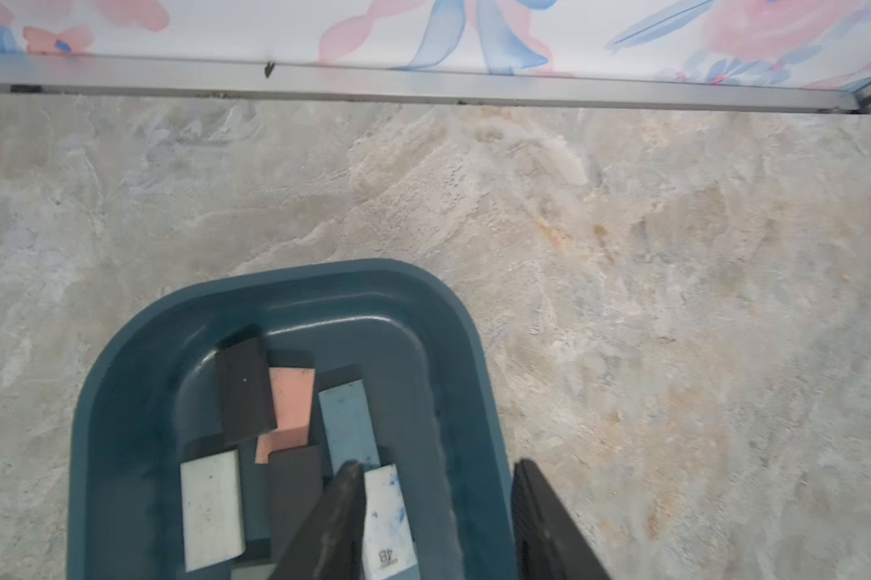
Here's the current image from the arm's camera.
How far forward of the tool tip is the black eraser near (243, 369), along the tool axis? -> approx. 0.100 m
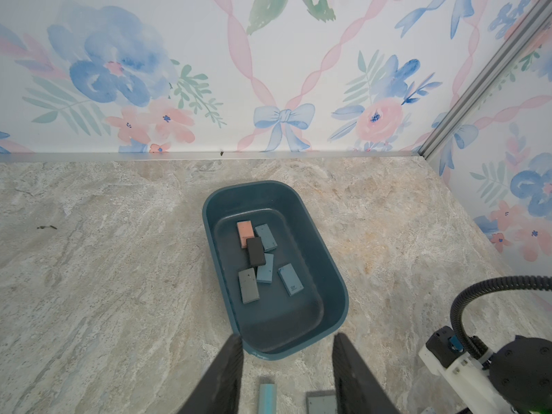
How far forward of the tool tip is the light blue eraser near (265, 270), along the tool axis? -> approx. 0.224 m
